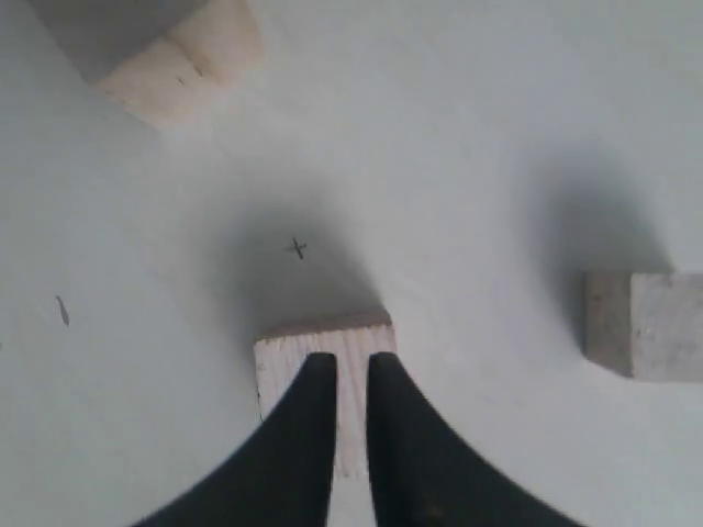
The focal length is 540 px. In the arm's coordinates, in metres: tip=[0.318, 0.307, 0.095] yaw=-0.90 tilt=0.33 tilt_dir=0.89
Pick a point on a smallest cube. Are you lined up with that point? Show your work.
Smallest cube: pixel (643, 324)
Where the gripper would land: (359, 327)
Error right in the picture ≈ 0.099 m
Error up in the picture ≈ 0.004 m
Picture right, in the arm's axes = (cos(yaw), sin(yaw)) = (cos(-0.90), sin(-0.90)) = (0.622, -0.783)
Picture up, in the arm's axes = (-sin(yaw), cos(yaw)) = (0.783, 0.622)
Move = error right × picture right + error up × picture up = 0.099 × (0.622, -0.783) + 0.004 × (0.783, 0.622) = (0.065, -0.075) m
New position = tip + move = (0.318, 0.307) + (0.065, -0.075) = (0.383, 0.232) m
Distance to move = √(0.065² + (-0.075)²) = 0.099 m
Lined up (within 0.02 m)? 0.099 ≥ 0.02, so no
